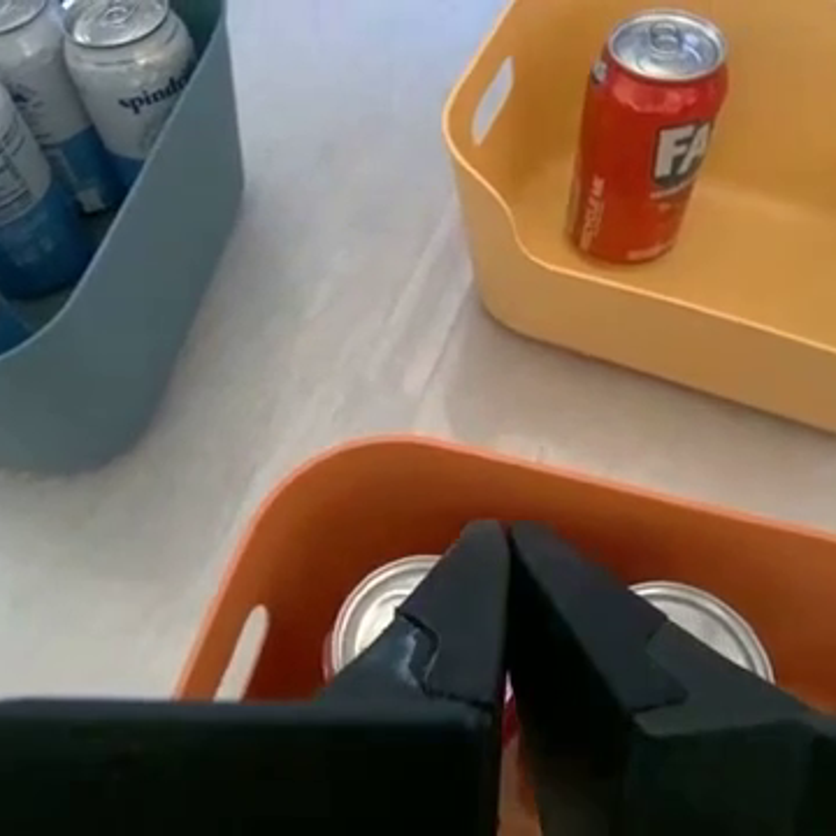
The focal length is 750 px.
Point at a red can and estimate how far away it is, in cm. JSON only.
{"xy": [660, 77], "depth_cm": 34.7}
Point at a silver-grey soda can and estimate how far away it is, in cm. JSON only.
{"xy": [128, 45], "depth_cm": 37.4}
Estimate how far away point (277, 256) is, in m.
0.470
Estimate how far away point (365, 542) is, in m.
0.286
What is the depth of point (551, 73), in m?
0.430
